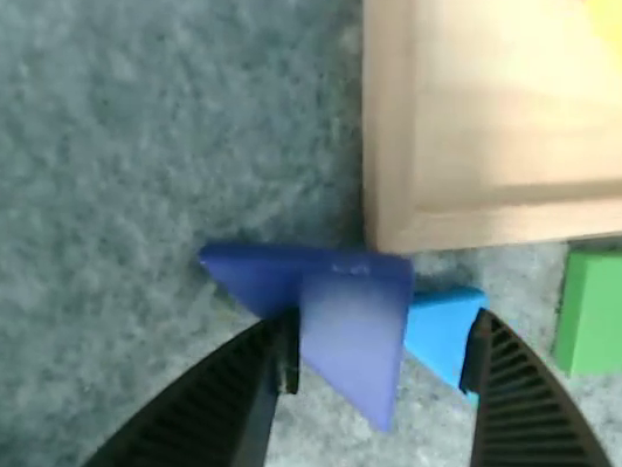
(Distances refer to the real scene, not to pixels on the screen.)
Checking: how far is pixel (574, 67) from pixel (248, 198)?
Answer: around 4 inches
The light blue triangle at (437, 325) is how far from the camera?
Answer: around 5 inches
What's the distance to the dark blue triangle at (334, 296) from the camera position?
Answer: around 5 inches
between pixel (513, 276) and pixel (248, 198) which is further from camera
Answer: pixel (513, 276)
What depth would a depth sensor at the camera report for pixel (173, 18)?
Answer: around 4 inches
